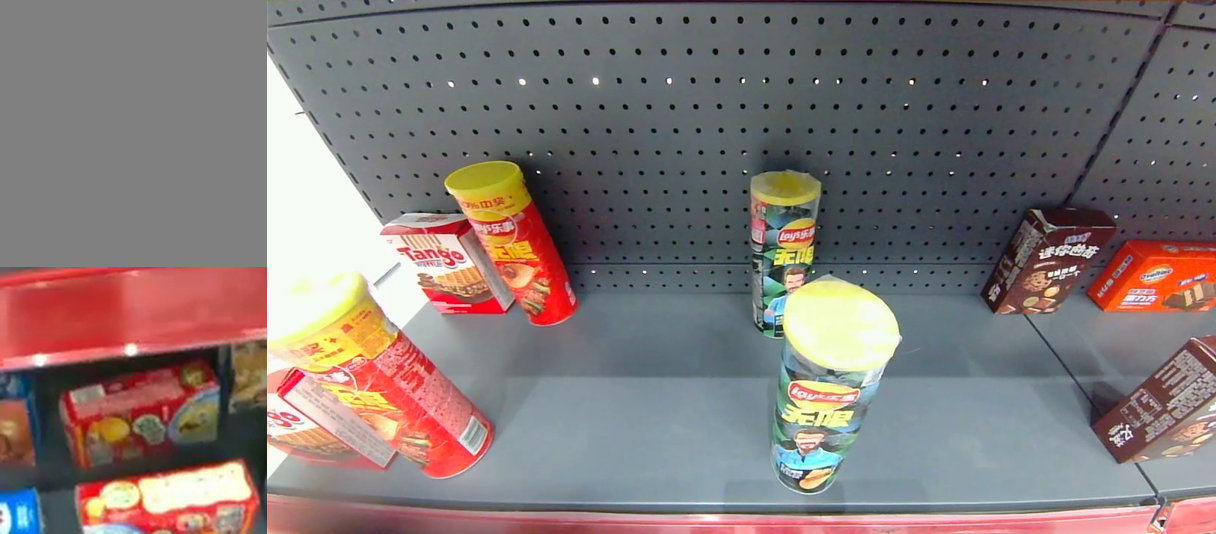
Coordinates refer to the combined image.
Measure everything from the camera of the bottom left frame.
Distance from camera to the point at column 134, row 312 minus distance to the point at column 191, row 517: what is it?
Roughly -10.4 inches.
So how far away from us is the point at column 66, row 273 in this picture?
Roughly 8.2 inches.
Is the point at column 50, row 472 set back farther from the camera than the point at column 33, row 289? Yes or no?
Yes.
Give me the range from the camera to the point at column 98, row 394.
Roughly 20.6 inches.
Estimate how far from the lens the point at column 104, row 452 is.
Roughly 22.0 inches.
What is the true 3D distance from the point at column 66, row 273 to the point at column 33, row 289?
Roughly 0.5 inches.
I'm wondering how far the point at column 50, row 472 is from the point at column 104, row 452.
Roughly 2.2 inches.
